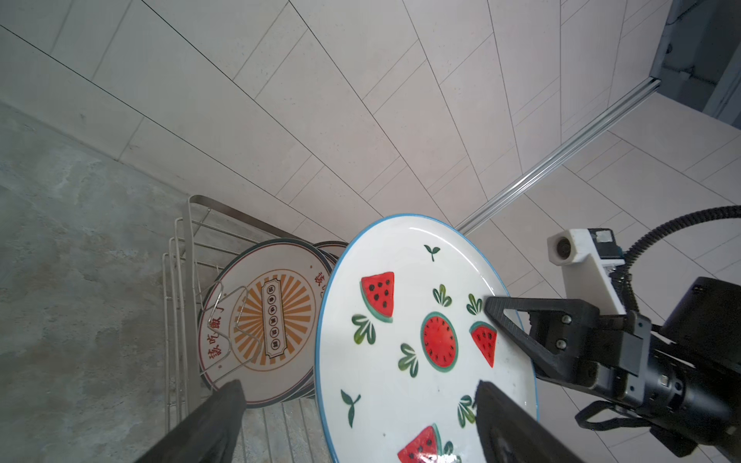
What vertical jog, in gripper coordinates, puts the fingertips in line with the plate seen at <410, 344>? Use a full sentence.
The gripper's vertical error to the plate seen at <410, 344>, expressed in its own frame, is 5.5 cm down.

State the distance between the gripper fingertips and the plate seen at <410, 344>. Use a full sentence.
Distance from the claw tips to the plate seen at <410, 344> is estimated at 10.2 cm.

